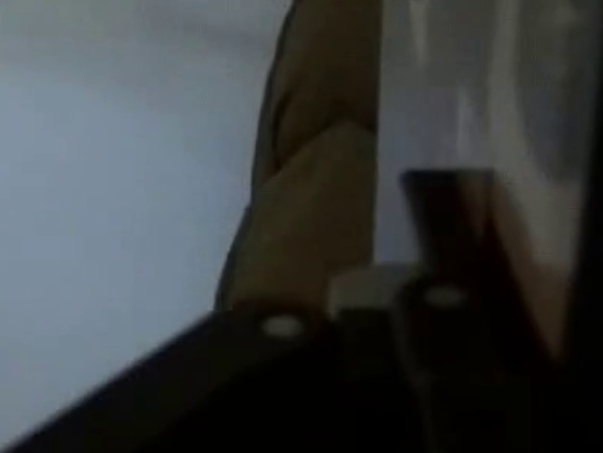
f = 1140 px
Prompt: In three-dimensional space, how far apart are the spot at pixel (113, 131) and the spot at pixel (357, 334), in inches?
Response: About 26.0 inches apart.

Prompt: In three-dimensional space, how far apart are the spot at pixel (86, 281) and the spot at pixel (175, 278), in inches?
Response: About 2.3 inches apart.

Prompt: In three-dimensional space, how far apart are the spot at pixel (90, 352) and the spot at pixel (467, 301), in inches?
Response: About 24.2 inches apart.

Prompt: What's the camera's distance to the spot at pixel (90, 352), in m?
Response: The depth is 0.719 meters.

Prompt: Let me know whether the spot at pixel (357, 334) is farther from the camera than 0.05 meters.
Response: yes

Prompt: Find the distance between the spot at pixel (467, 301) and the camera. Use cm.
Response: Depth: 12.8 centimeters.

